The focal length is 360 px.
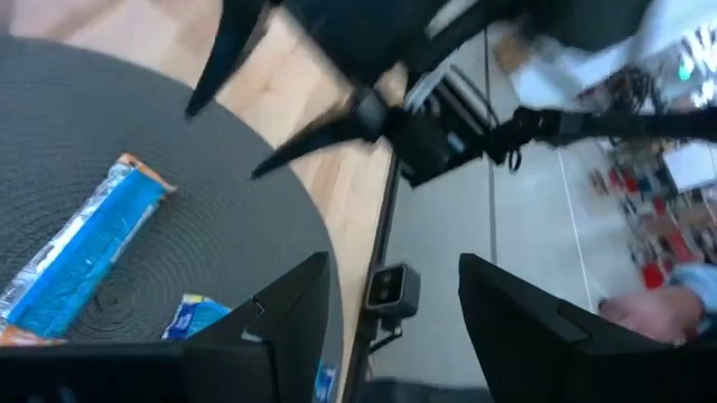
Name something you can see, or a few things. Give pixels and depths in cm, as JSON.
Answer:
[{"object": "blue bar", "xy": [84, 252], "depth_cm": 20.9}]

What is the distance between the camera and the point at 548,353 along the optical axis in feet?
0.21

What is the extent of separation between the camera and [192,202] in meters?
0.28

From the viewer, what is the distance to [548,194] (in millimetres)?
3415

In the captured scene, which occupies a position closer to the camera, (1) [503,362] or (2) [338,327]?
(1) [503,362]

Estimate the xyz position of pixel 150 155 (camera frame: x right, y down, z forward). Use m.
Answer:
(-0.160, -0.038, 0.273)

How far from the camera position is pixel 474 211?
2.39m

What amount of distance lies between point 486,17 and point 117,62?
48.2cm

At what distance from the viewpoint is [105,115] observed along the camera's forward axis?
261mm

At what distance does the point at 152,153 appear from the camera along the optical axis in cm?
27.5

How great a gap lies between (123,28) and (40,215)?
17.2cm

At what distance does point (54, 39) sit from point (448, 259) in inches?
75.35

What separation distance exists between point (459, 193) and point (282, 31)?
205.3cm

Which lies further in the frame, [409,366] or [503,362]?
[409,366]

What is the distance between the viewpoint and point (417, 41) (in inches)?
5.66

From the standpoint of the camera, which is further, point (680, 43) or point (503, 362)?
point (680, 43)

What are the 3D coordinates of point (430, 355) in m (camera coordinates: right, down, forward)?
(0.307, 0.673, 1.612)

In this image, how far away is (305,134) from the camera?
210 millimetres
